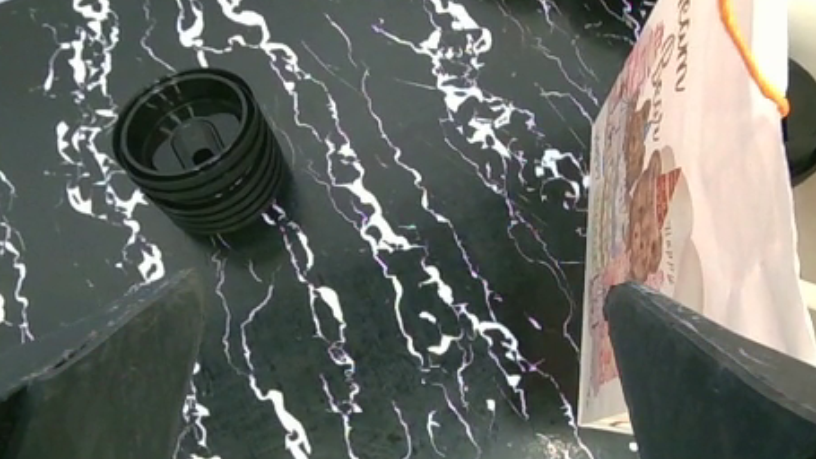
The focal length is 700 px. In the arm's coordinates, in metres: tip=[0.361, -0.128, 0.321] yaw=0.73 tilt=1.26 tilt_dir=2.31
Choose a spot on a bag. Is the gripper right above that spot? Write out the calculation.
Bag: at (702, 128)
Spot straight below the gripper: (419, 428)
Gap right in the picture ≈ 0.106 m
Gap up in the picture ≈ 0.088 m
Picture right, in the arm's axes = (cos(yaw), sin(yaw)) = (cos(0.73), sin(0.73)) = (0.745, 0.667)
Picture up, in the arm's axes = (-sin(yaw), cos(yaw)) = (-0.667, 0.745)
Move = gap right × picture right + gap up × picture up = 0.106 × (0.745, 0.667) + 0.088 × (-0.667, 0.745) = (0.020, 0.136) m
Goal = tip + move = (0.361, -0.128) + (0.020, 0.136) = (0.381, 0.008) m
Length of the move = √(0.020² + 0.136²) = 0.137 m
Lined up (within 0.02 m)? 0.137 ≥ 0.02, so no
